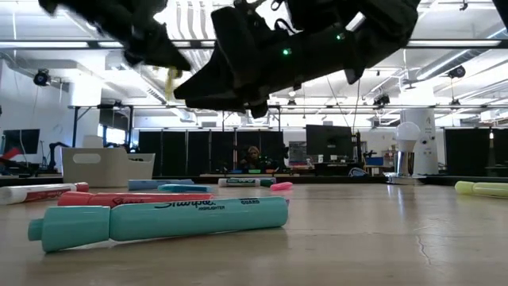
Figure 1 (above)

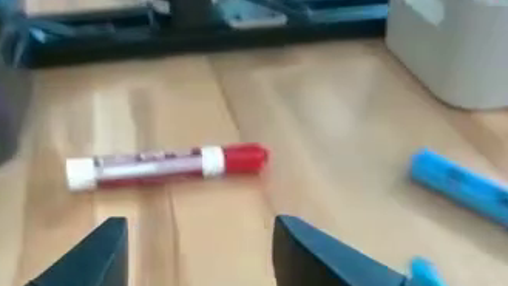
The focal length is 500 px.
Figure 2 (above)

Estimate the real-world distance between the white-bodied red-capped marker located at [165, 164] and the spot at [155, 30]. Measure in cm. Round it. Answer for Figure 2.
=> 18 cm
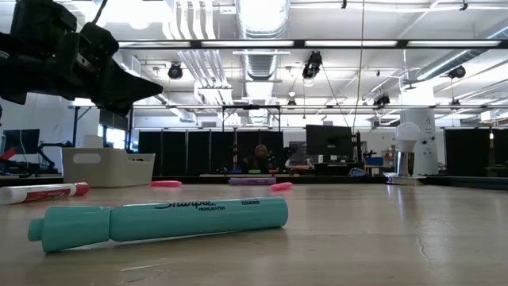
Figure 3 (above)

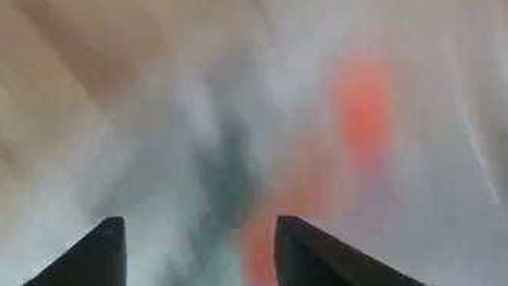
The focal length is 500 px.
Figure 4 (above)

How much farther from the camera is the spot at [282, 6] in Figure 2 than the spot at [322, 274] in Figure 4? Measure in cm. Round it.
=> 38 cm
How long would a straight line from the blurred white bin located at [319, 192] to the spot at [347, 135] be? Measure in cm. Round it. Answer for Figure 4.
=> 3 cm
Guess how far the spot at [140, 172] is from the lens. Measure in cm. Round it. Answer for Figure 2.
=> 29 cm
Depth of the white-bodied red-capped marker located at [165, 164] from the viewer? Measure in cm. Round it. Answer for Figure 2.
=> 29 cm
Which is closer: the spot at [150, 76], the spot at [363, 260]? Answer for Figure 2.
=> The spot at [363, 260]
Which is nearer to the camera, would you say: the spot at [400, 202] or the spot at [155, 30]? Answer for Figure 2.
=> The spot at [400, 202]
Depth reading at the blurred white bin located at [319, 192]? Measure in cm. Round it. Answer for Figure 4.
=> 26 cm
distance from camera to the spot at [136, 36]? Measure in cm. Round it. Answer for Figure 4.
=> 21 cm
